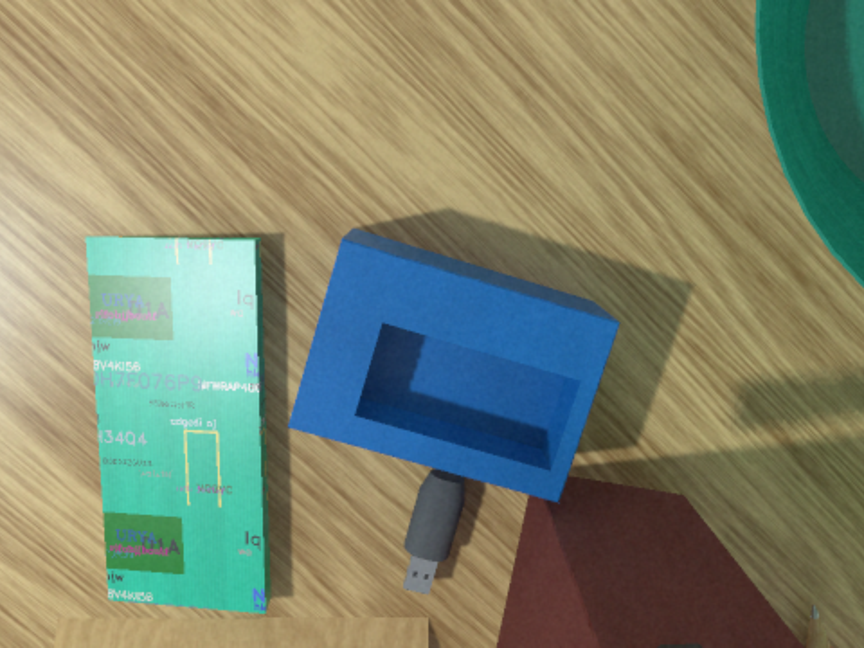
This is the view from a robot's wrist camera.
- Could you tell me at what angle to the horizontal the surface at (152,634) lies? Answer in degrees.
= 28
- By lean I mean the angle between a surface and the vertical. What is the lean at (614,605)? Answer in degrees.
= 0
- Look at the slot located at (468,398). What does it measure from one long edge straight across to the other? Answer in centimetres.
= 2.6
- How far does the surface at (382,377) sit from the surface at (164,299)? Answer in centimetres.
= 6.8
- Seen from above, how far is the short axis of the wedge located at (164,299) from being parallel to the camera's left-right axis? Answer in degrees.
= 4
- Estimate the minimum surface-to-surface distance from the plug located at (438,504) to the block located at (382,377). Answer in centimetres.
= 1.1
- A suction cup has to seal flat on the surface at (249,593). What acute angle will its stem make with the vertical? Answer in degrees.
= 11
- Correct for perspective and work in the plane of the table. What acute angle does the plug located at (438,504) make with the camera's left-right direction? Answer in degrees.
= 75
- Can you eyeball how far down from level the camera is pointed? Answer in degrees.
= 80
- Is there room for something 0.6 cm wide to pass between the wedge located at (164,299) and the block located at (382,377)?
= yes
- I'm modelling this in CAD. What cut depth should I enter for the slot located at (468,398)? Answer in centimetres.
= 1.9
